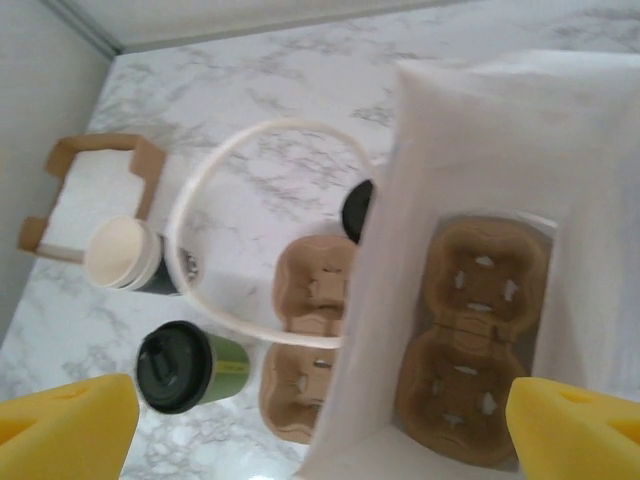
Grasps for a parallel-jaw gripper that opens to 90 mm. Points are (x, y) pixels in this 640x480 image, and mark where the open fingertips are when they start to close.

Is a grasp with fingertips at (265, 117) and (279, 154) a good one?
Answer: Yes

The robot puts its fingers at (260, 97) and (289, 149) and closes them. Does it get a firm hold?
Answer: Yes

